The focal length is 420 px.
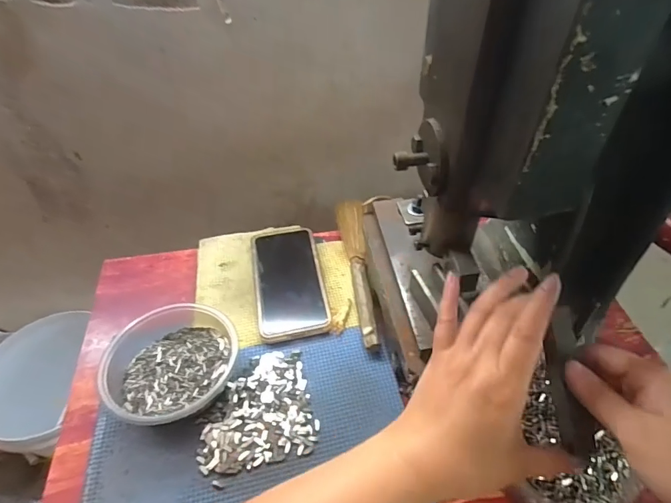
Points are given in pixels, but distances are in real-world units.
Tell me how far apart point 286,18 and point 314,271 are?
12.15 inches

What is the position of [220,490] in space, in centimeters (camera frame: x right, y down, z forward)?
(-9.3, 19.6, 35.3)

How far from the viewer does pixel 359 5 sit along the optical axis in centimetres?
49.2

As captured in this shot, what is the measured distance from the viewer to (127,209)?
778mm

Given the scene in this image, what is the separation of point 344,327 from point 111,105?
1.570 feet

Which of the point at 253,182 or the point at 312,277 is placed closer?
the point at 312,277

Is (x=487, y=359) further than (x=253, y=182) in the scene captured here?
No

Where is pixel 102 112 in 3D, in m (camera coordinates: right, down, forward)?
(-0.335, -0.202, 0.642)

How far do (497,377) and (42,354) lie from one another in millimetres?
993

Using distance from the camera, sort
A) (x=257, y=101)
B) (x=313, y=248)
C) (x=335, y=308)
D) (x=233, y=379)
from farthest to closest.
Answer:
(x=257, y=101) → (x=313, y=248) → (x=335, y=308) → (x=233, y=379)

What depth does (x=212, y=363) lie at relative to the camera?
402 mm

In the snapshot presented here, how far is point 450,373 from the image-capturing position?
0.273 m

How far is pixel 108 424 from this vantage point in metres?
0.396

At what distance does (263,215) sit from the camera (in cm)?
76.1

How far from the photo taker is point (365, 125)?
592 mm

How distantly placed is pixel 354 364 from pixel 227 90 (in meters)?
0.400

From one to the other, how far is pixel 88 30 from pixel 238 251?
328 millimetres

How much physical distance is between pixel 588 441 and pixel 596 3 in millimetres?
259

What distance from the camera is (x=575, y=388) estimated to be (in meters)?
0.260

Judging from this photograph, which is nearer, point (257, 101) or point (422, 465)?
point (422, 465)

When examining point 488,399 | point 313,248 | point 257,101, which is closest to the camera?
point 488,399

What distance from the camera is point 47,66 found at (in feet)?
1.943

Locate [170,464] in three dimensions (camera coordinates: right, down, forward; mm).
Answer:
(-138, 181, 369)
